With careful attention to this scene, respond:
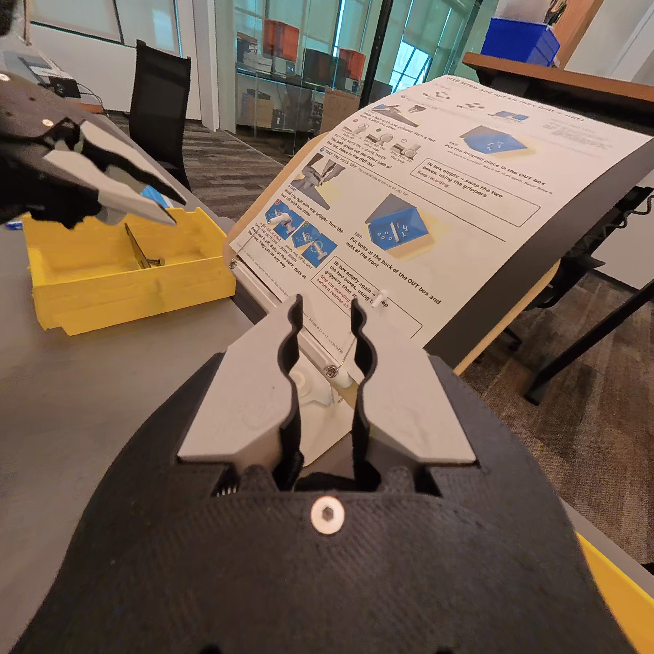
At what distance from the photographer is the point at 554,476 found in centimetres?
121.9

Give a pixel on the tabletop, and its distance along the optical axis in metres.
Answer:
(106, 371), 0.393 metres

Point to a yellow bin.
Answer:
[117, 272]

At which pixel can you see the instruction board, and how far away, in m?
(442, 198), 0.277 m

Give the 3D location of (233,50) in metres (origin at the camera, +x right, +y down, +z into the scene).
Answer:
(-1.333, -3.949, 3.925)

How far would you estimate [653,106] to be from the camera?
87.3cm

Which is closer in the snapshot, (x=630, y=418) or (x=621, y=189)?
(x=621, y=189)

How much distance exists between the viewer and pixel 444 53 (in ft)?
14.10

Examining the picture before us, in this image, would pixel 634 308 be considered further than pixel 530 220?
Yes

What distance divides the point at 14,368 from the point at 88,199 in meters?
0.29

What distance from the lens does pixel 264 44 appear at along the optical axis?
13.397 ft

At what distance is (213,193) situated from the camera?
8.624 feet

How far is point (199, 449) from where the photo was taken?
0.06 metres

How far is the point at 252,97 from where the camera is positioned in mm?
4364

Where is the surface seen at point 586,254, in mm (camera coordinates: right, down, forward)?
(1247, -347, 1317)

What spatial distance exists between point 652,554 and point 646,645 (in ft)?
4.61

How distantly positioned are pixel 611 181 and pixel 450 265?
15.8cm

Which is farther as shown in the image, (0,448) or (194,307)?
(194,307)

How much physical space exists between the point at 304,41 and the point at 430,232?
602.2 cm

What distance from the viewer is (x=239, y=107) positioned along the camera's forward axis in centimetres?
444.7
